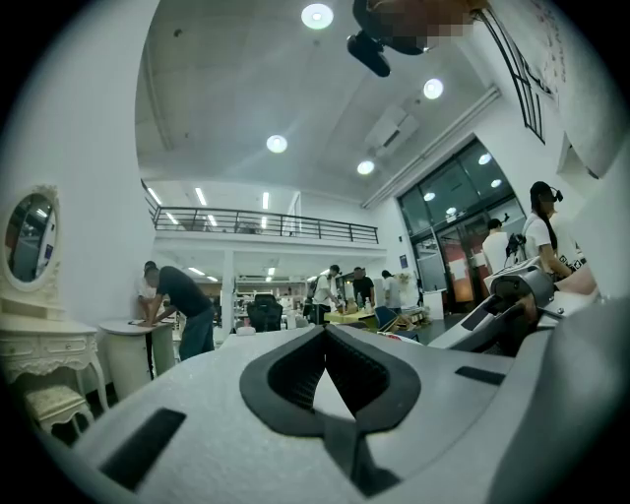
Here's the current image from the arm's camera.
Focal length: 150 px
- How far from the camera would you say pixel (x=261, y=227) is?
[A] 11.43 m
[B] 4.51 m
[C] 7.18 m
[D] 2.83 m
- B
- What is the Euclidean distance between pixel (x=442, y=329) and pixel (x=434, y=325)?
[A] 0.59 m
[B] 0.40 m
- B
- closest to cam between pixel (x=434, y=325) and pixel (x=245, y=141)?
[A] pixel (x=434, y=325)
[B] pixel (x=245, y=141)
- A
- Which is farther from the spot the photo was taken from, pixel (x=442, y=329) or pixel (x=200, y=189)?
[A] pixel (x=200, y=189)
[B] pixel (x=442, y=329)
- A
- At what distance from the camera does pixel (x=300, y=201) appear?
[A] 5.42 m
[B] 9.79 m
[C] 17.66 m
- A
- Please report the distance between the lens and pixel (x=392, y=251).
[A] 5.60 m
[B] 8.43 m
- A
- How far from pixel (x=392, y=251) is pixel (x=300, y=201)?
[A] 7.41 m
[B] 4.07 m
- B
